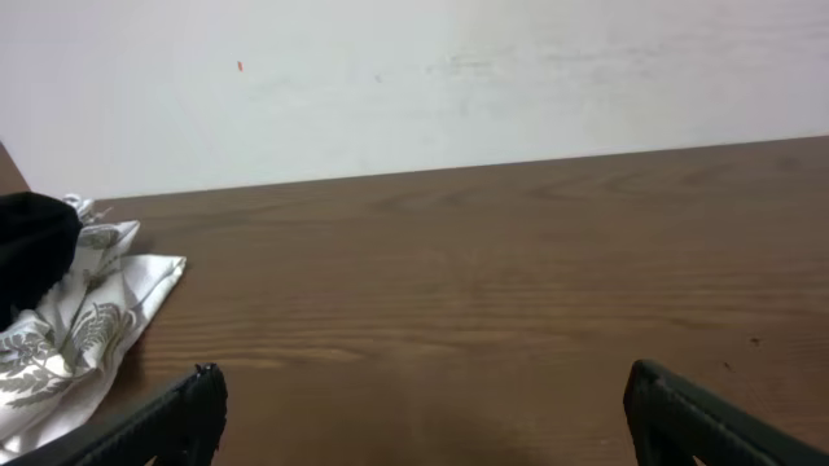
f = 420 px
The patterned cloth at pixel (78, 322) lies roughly 35.8 centimeters from the fingertips.
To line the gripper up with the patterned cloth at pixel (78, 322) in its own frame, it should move 26.9 centimeters to the left and 13.6 centimeters down.
